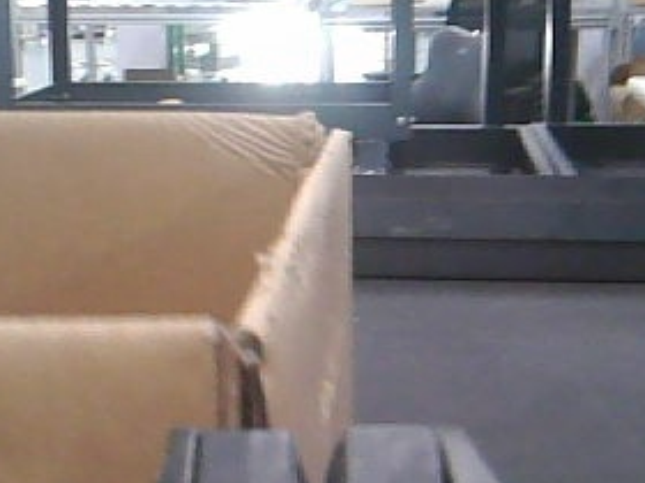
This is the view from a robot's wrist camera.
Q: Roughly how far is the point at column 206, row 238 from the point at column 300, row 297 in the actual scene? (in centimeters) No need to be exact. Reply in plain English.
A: The distance of the point at column 206, row 238 from the point at column 300, row 297 is about 21cm.
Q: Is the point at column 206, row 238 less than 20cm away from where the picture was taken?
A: No.
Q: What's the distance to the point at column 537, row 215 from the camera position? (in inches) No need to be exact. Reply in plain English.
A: The camera is separated from the point at column 537, row 215 by 40in.
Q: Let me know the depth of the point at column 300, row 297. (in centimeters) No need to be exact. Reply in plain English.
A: The point at column 300, row 297 lies at roughly 28cm from the camera.
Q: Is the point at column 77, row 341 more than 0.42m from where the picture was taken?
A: No.
